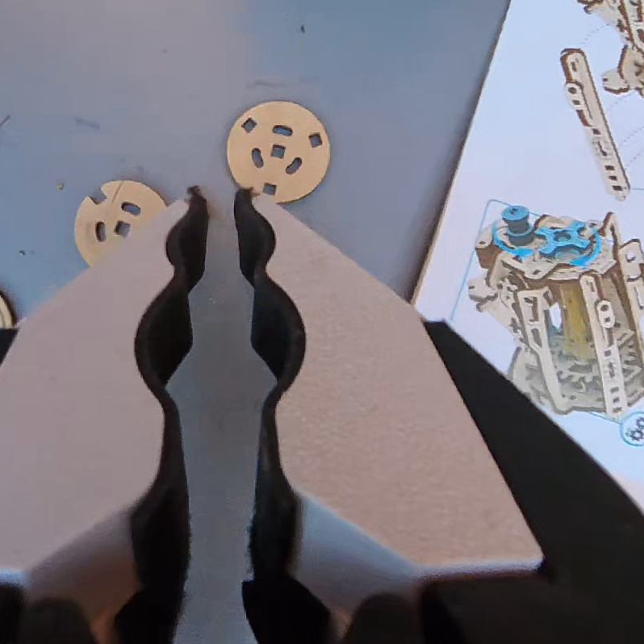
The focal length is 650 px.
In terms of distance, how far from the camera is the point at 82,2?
0.153m

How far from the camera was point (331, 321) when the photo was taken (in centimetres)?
9.9

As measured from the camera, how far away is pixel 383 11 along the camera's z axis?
0.165 meters

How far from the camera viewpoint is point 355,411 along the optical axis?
0.084 metres

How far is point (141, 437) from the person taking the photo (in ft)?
0.254
